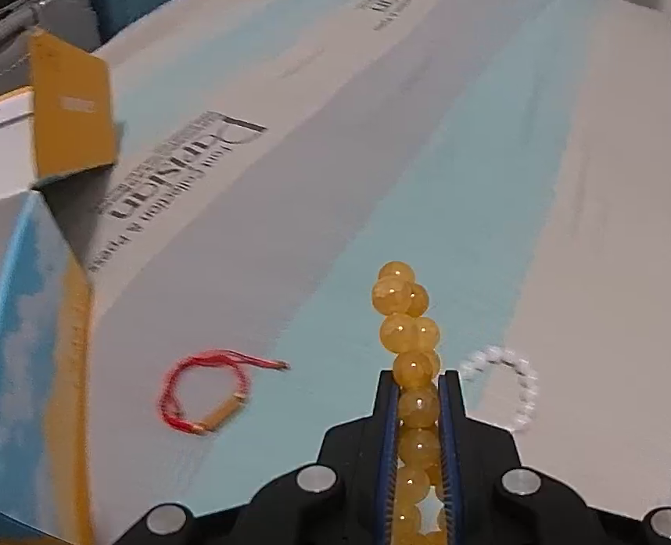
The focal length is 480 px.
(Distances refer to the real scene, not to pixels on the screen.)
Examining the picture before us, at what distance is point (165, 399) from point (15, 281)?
5.15 inches

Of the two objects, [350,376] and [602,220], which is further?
[602,220]

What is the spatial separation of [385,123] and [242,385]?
0.347 m

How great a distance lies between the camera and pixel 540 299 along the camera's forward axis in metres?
0.358

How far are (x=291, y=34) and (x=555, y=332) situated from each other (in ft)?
2.050

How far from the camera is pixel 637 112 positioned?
0.535 meters

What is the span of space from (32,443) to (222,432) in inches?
5.04

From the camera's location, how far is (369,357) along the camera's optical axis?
0.334 m

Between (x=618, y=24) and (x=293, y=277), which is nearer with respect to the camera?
(x=293, y=277)

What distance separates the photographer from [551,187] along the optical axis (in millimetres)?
449

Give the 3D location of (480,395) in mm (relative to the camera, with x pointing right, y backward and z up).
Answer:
(96, -306, -83)

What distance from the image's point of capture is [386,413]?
0.099 m

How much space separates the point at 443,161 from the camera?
481mm

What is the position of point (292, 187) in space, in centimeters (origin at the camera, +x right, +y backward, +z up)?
(-4.4, -46.7, 8.3)

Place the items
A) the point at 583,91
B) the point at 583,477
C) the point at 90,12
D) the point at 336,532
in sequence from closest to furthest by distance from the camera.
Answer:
the point at 336,532 → the point at 583,477 → the point at 583,91 → the point at 90,12

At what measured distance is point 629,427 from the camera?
276mm

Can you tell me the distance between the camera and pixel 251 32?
0.726 metres

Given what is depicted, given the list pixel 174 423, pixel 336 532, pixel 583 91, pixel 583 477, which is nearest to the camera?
pixel 336 532

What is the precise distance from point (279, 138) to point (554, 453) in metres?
0.422

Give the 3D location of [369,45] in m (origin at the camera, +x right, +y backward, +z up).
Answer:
(0.041, -0.678, 0.345)

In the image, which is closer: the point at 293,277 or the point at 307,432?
the point at 307,432

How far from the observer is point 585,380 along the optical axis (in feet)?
1.003

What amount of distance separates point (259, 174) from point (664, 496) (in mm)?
455
